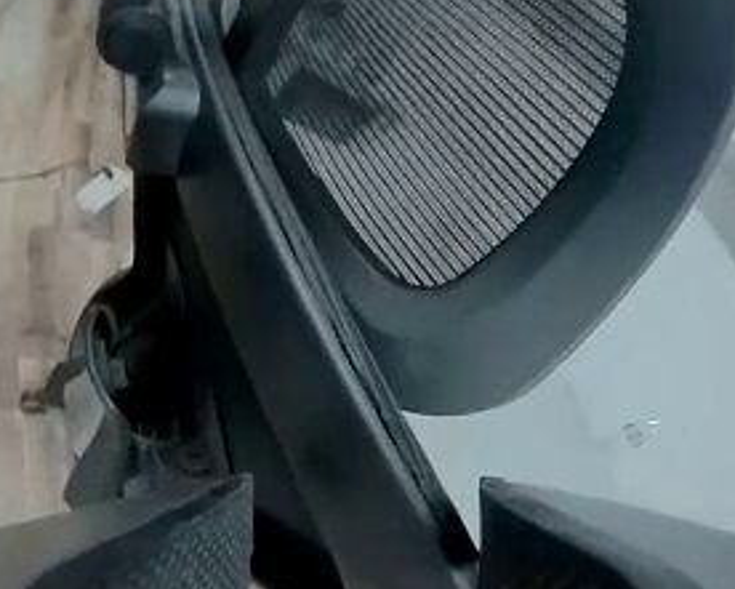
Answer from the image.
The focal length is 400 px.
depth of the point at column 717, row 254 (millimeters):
831
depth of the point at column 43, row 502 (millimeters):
687
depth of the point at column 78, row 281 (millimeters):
1003
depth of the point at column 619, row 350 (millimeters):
989
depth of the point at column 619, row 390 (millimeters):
974
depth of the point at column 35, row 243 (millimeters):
953
